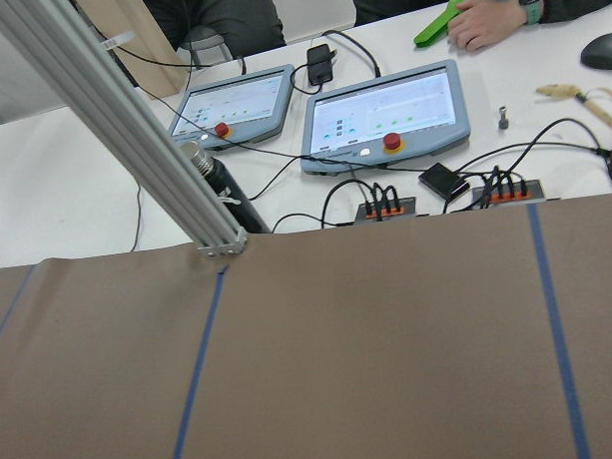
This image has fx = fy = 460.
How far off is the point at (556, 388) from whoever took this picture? The picture puts the point at (556, 388) at a depth of 0.414 m.
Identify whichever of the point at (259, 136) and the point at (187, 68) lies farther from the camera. Comparing the point at (259, 136) with the point at (187, 68), the object at greater depth is the point at (187, 68).
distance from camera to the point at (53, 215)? The picture puts the point at (53, 215) at a depth of 1.089 m.
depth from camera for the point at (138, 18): The point at (138, 18) lies at roughly 1.110 m from the camera.
